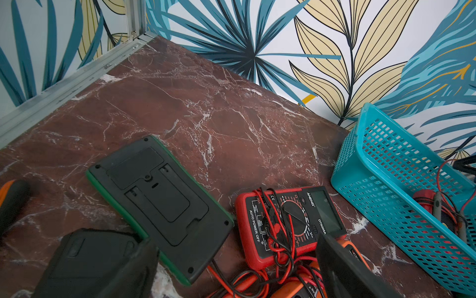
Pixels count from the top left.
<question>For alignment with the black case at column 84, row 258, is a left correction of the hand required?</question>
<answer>Yes.</answer>
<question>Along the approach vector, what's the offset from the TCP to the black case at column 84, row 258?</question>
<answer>2.6 cm ahead.</answer>
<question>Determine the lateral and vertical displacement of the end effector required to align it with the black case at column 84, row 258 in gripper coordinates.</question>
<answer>You'd move 13.2 cm to the left and 5.6 cm down.</answer>
